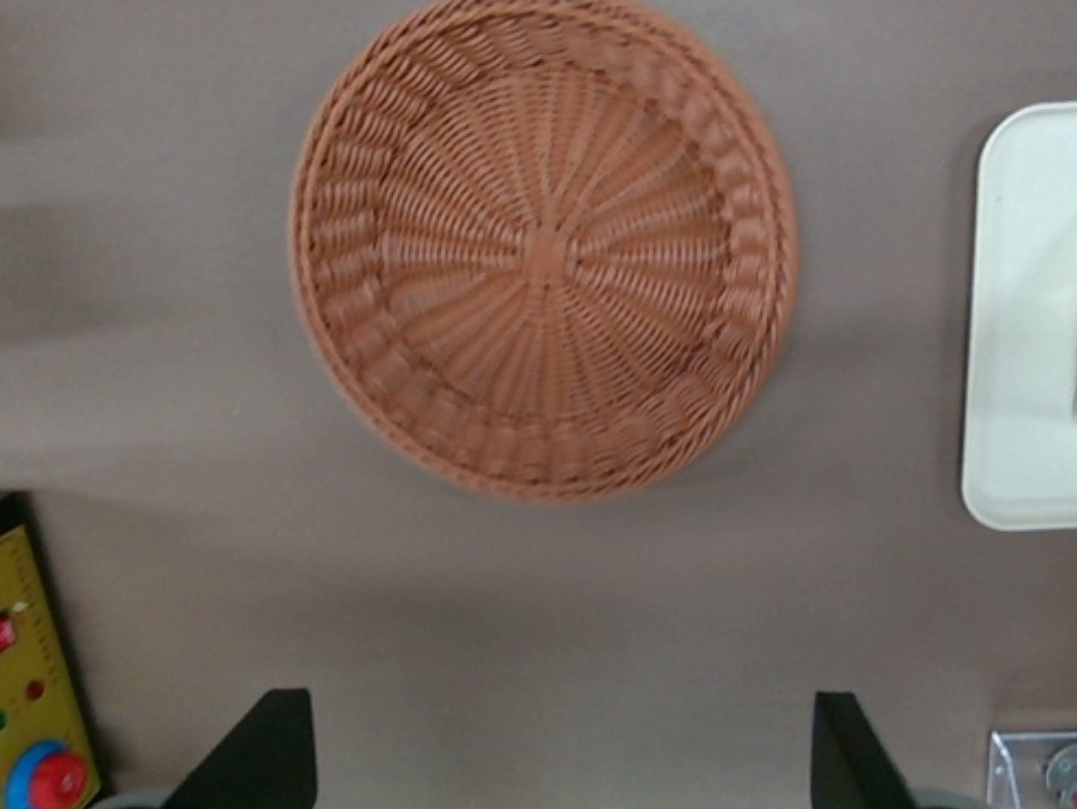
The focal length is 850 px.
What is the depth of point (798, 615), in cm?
60.2
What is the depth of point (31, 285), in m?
0.565
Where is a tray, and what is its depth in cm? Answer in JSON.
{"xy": [1043, 466], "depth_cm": 55.6}
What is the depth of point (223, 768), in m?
0.120
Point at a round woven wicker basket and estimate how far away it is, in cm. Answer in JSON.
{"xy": [547, 224], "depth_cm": 51.5}
